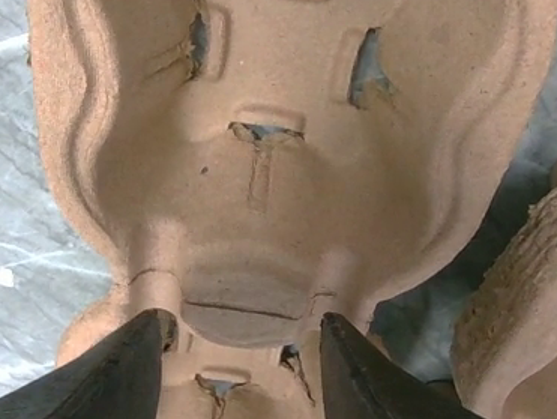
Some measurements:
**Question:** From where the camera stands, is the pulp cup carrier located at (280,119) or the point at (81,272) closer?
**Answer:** the pulp cup carrier located at (280,119)

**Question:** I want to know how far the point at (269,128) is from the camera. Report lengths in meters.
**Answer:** 0.178 m

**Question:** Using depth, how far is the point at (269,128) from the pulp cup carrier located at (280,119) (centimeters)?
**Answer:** 0.7 cm

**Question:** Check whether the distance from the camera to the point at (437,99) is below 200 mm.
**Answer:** yep

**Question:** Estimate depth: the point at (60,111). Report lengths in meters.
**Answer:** 0.126 m

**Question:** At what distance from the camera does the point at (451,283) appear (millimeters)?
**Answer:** 212 mm

